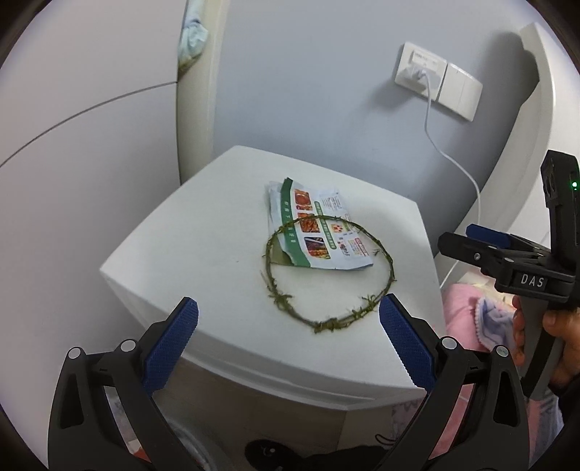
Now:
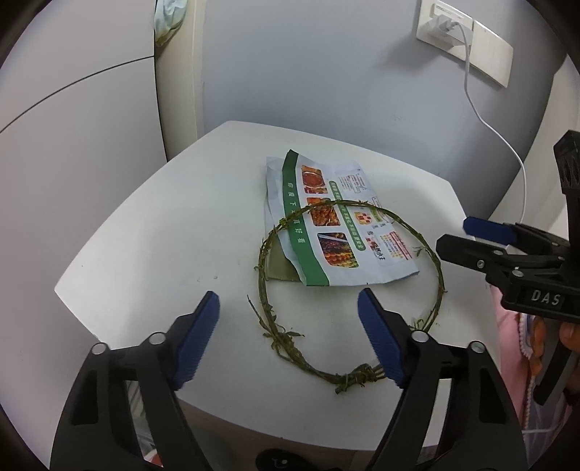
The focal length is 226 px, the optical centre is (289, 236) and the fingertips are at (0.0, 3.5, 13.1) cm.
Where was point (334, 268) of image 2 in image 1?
[314, 258]
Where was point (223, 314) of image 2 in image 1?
[241, 283]
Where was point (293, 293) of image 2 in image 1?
[287, 272]
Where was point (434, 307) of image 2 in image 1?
[384, 289]
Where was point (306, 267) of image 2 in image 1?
[296, 256]
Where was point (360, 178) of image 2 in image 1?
[338, 199]
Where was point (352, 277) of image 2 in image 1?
[325, 264]
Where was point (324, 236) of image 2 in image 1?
[308, 238]
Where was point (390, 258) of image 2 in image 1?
[353, 255]
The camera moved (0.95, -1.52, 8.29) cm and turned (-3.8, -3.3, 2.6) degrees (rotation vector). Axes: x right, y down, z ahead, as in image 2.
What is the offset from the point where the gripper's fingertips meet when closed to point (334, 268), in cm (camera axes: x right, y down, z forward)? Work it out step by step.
In image 1: (314, 258)
Lens distortion: small
With the camera's turn undone = (314, 258) rotated by (3.8, 3.3, -2.6) degrees = (328, 242)
Parallax in y = 242 - 268 = -26 px
Pixels from centre = 242 - 236 = 6 px
Depth = (focal length · move down - pixels from centre · move ahead) / parallax = (226 · (-1.52) - 6 · 8.29) / (-26) = (-343.52 - 49.74) / (-26) = -393.26 / (-26) = 15.1 cm
Right of the camera = (x - centre x) · depth / focal length = (334 - 289) · 15.1 / 226 = 3.0 cm
Down from the camera = (y - centre y) · depth / focal length = (268 - 236) · 15.1 / 226 = 2.1 cm
Offset = (right, down, depth) - fingertips = (3.0, 2.1, 15.1) - (0.0, 3.5, 13.1) = (3.0, -1.4, 2.0) cm
Between the fingers? no
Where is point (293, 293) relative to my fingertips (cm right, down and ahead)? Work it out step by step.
In image 1: (287, 272)
Lens distortion: small
With the camera's turn undone = (287, 272) rotated by (3.8, 3.3, -2.6) degrees = (301, 257)
Parallax in y = 257 - 293 = -36 px
Pixels from centre = 257 - 236 = 21 px
Depth = (focal length · move down - pixels from centre · move ahead) / parallax = (226 · (-1.52) - 21 · 8.29) / (-36) = (-343.52 - 174.09) / (-36) = -517.61 / (-36) = 14.4 cm
Right of the camera = (x - centre x) · depth / focal length = (293 - 289) · 14.4 / 226 = 0.3 cm
Down from the camera = (y - centre y) · depth / focal length = (293 - 236) · 14.4 / 226 = 3.6 cm
Offset = (right, down, depth) - fingertips = (0.3, 3.6, 14.4) - (0.0, 3.5, 13.1) = (0.3, 0.1, 1.3) cm
Between the fingers? maybe
